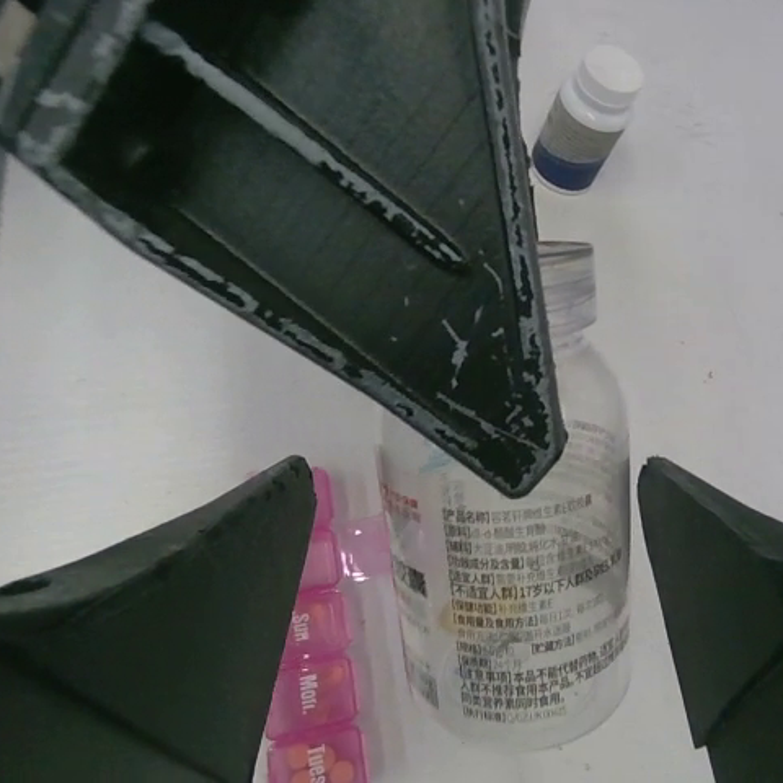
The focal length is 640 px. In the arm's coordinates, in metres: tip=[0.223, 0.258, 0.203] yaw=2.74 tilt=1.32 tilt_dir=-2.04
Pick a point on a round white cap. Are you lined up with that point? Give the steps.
Round white cap: at (609, 74)
Going straight down, the gripper lands at: (477, 471)
Error right in the picture: about 0.105 m
Error up in the picture: about 0.290 m
Picture right, in the arm's axes = (cos(yaw), sin(yaw)) = (cos(2.74), sin(2.74)) = (-0.920, 0.391)
Picture up, in the arm's axes = (-sin(yaw), cos(yaw)) = (-0.391, -0.920)
Move = error right * picture right + error up * picture up = 0.105 * (-0.920, 0.391) + 0.290 * (-0.391, -0.920) = (-0.210, -0.226) m
Target = tip + move = (0.223, 0.258) + (-0.210, -0.226) = (0.013, 0.032) m
Length of the move = sqrt((-0.210)^2 + (-0.226)^2) = 0.309 m
Lined up (within 0.02 m)? 0.309 >= 0.02, so no
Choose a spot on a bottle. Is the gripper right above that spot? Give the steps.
Bottle: at (591, 113)
Going straight down, the gripper lands at: (477, 471)
Error right in the picture: about 0.101 m
Error up in the picture: about 0.277 m
Picture right, in the arm's axes = (cos(yaw), sin(yaw)) = (cos(2.74), sin(2.74)) = (-0.920, 0.391)
Picture up, in the arm's axes = (-sin(yaw), cos(yaw)) = (-0.391, -0.920)
Move = error right * picture right + error up * picture up = 0.101 * (-0.920, 0.391) + 0.277 * (-0.391, -0.920) = (-0.201, -0.215) m
Target = tip + move = (0.223, 0.258) + (-0.201, -0.215) = (0.022, 0.043) m
Length of the move = sqrt((-0.201)^2 + (-0.215)^2) = 0.294 m
Lined up (within 0.02 m)? 0.294 >= 0.02, so no
